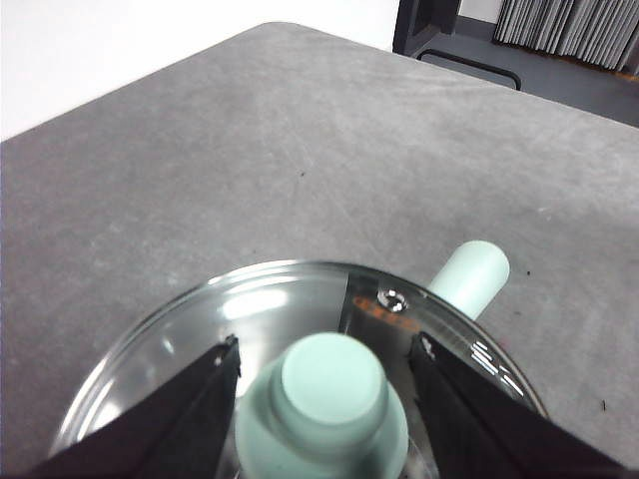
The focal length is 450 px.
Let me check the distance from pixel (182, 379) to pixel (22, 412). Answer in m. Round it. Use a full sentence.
The 3D distance between pixel (182, 379) and pixel (22, 412) comes to 0.26 m.
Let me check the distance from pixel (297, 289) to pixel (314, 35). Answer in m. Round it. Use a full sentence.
The 3D distance between pixel (297, 289) and pixel (314, 35) comes to 0.69 m.
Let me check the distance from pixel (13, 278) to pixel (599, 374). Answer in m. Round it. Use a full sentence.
The 3D distance between pixel (13, 278) and pixel (599, 374) comes to 0.46 m.
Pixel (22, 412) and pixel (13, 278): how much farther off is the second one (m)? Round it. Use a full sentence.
Along the optical axis, pixel (13, 278) is offset behind pixel (22, 412) by 0.07 m.
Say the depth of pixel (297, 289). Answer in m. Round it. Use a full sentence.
The camera's distance to pixel (297, 289) comes out to 0.20 m.
